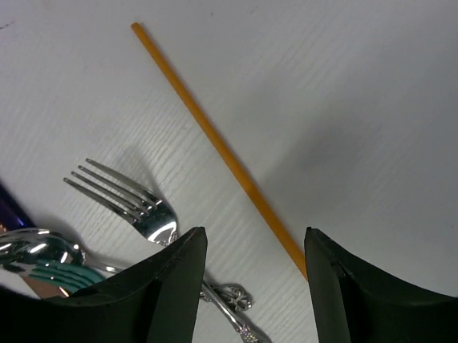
Operator: Were this image turned on its side clockwise, would the silver fork near column 136, row 208 be shown below or above the orange chopstick near column 216, row 144?
Robot: above
Operator: A horizontal line sweeps up the photo from the bottom edge. Which of the ornate silver handle near column 257, row 336 or the silver fork near column 136, row 208 does it touch first?
Robot: the ornate silver handle
Operator: If I exchange the positions of the silver fork near column 136, row 208 and the orange chopstick near column 216, row 144, which way does the orange chopstick near column 216, row 144 travel in this photo, left or right?
Robot: left
